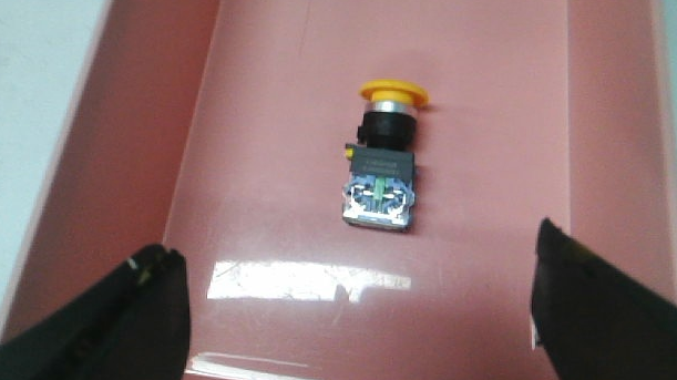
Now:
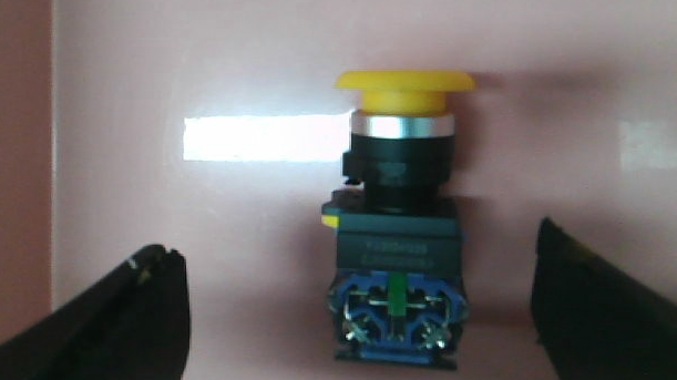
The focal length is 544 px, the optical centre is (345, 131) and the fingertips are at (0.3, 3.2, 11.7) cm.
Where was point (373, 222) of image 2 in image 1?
[371, 151]
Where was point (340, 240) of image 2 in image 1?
[353, 160]
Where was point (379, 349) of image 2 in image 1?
[367, 216]
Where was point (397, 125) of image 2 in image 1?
[389, 105]
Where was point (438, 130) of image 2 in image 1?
[409, 112]
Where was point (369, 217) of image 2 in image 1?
[369, 149]
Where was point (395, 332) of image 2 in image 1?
[375, 208]
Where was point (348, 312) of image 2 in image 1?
[352, 196]
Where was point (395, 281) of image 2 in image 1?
[378, 181]
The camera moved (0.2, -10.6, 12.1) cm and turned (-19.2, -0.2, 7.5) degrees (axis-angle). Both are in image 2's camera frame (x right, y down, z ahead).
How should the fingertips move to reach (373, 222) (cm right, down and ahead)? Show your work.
In image 1: (371, 151)
Lens distortion: small
With the camera's turn undone = (371, 151) rotated by (19.2, 0.2, -7.5) degrees = (364, -40)
Shift in y = -40 - 222 = -262 px
Pixels from centre = -40 - 131 = -171 px
Depth = (focal length × move down - pixels from centre × move ahead) / shift = (544 × (-10.6) - (-171) × 12.1) / (-262) = (-5766.4 - (-2069.1)) / (-262) = -3697.3 / (-262) = 14.1 cm
Right of the camera = (x - centre x) × depth / focal length = (373 - 345) × 14.1 / 544 = 0.7 cm
Down from the camera = (y - centre y) × depth / focal length = (222 - 131) × 14.1 / 544 = 2.4 cm
From the fingertips = (right, down, depth) - fingertips = (0.7, 2.4, 14.1) - (0.3, 3.2, 11.7) = (0.4, -0.8, 2.4) cm
Between the fingers? no
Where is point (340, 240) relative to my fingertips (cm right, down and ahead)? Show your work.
In image 1: (353, 160)
Lens distortion: small
With the camera's turn undone = (353, 160) rotated by (19.2, 0.2, -7.5) degrees = (347, -27)
Shift in y = -27 - 240 = -267 px
Pixels from centre = -27 - 131 = -158 px
Depth = (focal length × move down - pixels from centre × move ahead) / shift = (544 × (-10.6) - (-158) × 12.1) / (-267) = (-5766.4 - (-1911.8)) / (-267) = -3854.6 / (-267) = 14.4 cm
Right of the camera = (x - centre x) × depth / focal length = (340 - 345) × 14.4 / 544 = -0.1 cm
Down from the camera = (y - centre y) × depth / focal length = (240 - 131) × 14.4 / 544 = 2.9 cm
From the fingertips = (right, down, depth) - fingertips = (-0.1, 2.9, 14.4) - (0.3, 3.2, 11.7) = (-0.4, -0.3, 2.7) cm
Between the fingers? no
